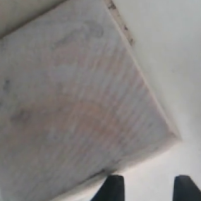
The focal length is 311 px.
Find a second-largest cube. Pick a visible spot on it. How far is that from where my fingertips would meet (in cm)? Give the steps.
Where the fingertips would meet: pixel (146, 194), depth ≈ 12.0 cm
Second-largest cube: pixel (67, 112), depth ≈ 10.3 cm
Forward = object depth - fingertip depth = 10.3 - 12.0 = -1.7 cm
Right of the fingertips ≈ -2.6 cm
Down from the fingertips ≈ -3.2 cm
Total distance = sqrt(forward^2 + right^2 + down^2) = sqrt((-1.7)^2 + (-2.6)^2 + (-3.2)^2) = 4.5 cm
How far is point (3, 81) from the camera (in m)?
0.11
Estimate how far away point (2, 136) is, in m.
0.11
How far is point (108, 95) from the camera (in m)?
0.10
